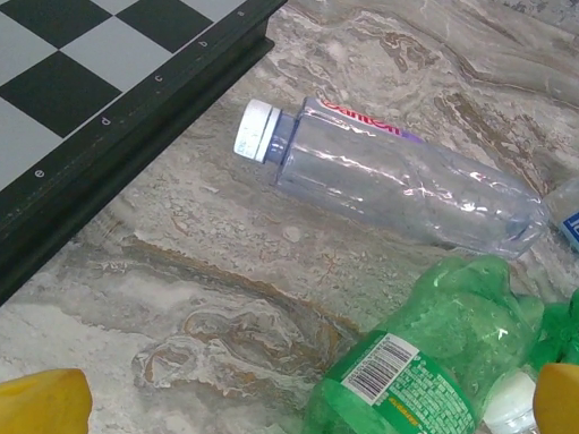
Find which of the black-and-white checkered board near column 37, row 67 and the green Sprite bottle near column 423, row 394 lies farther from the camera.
the black-and-white checkered board
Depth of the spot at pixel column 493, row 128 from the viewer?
35 cm
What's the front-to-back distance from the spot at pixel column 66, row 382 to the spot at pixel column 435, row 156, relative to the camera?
16 cm
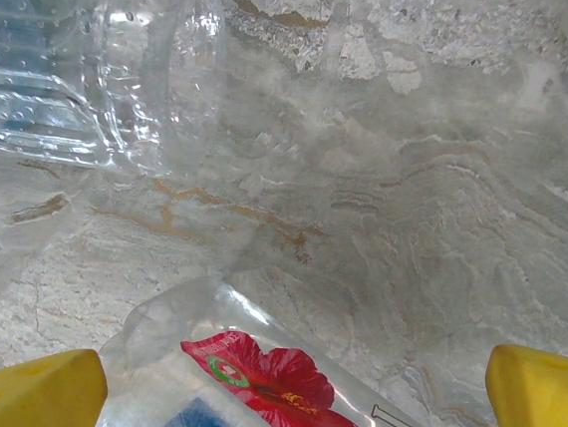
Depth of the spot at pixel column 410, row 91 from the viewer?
14 cm
